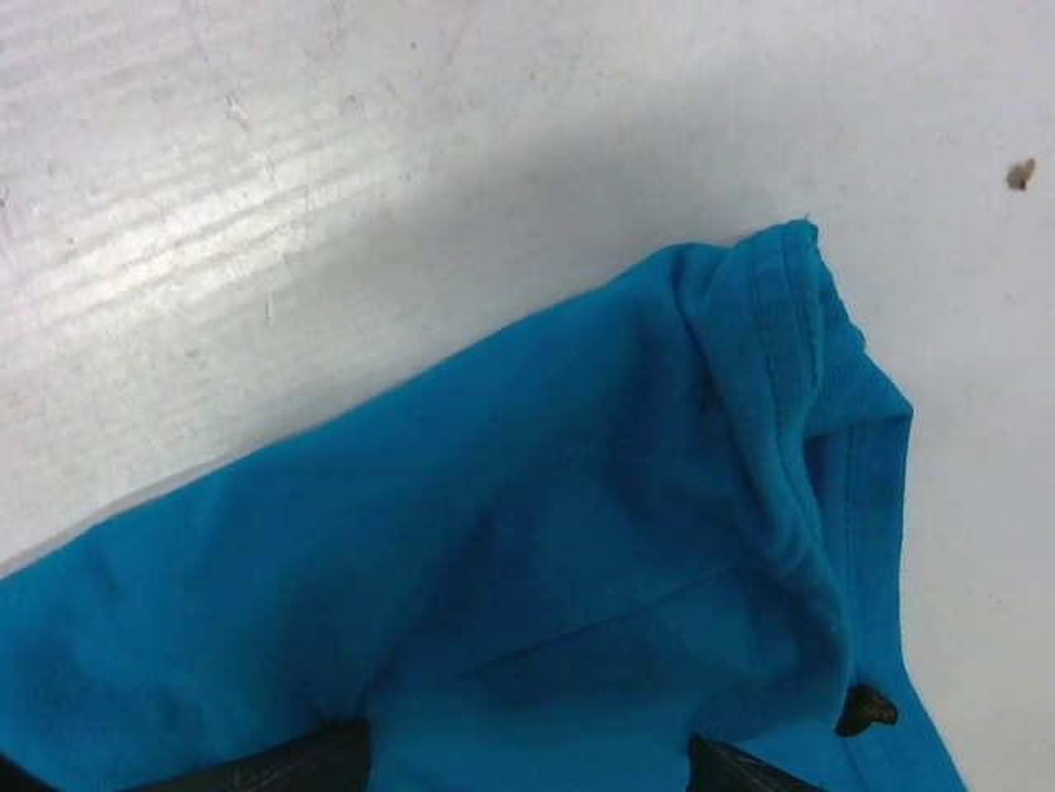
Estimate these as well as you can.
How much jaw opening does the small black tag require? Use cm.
about 1.0 centimetres
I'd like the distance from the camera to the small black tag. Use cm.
about 14.8 centimetres
